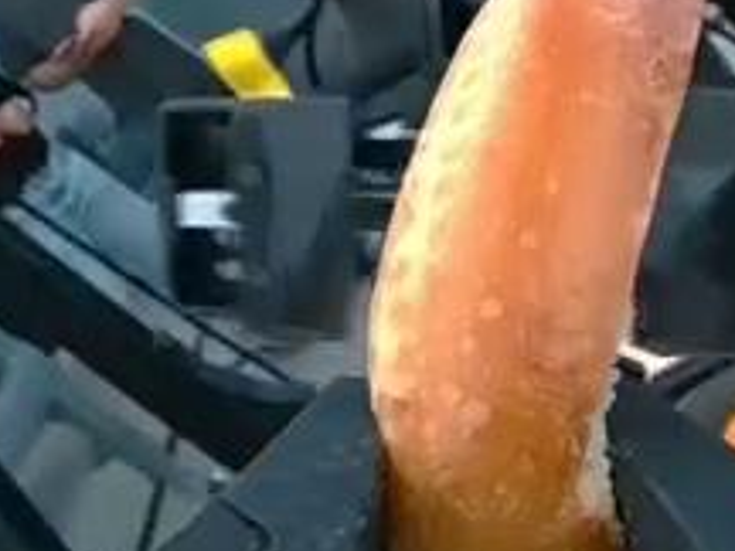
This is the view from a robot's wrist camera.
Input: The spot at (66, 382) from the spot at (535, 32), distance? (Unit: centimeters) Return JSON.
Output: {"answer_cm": 253.8}
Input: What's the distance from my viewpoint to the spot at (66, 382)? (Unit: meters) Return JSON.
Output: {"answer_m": 2.524}
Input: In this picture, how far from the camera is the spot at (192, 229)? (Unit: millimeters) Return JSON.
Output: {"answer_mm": 283}
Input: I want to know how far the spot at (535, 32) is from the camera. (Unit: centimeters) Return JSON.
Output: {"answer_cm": 9.7}
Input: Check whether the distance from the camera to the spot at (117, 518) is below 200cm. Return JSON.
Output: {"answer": false}
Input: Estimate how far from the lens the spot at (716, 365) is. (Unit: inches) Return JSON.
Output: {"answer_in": 28.3}
